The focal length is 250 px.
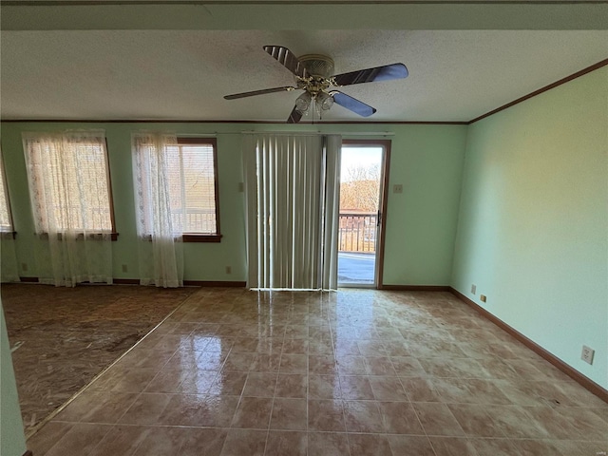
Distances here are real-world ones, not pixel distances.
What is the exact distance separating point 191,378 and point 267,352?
0.61 meters

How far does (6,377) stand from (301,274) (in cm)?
280

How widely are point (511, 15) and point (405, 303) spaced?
295 centimetres

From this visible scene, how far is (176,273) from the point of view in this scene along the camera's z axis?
3.64 meters

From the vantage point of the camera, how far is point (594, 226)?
1.78m

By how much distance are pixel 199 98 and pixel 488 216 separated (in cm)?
345

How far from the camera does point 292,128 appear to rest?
11.3 ft

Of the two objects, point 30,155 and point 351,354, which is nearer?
point 351,354

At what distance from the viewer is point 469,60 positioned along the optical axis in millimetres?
1762

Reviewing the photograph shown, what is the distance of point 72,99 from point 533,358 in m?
5.07

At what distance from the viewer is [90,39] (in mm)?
1565

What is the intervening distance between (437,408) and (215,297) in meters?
2.70

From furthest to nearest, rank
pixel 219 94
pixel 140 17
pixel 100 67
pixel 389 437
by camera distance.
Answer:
pixel 219 94, pixel 100 67, pixel 389 437, pixel 140 17

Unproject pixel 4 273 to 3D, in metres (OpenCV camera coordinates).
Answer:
(-4.46, 0.67, 3.74)

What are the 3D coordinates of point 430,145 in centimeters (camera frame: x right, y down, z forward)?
(173, -112, 342)

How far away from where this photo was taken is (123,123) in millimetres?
3463

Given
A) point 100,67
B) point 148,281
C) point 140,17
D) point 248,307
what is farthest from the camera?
point 148,281

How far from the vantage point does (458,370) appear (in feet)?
6.55

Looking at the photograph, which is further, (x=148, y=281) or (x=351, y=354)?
(x=148, y=281)

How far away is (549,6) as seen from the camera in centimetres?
98

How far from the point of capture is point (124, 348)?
2.27 metres

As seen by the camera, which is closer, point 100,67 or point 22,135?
point 100,67

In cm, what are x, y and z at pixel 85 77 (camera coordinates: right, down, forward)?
(-183, -126, 210)
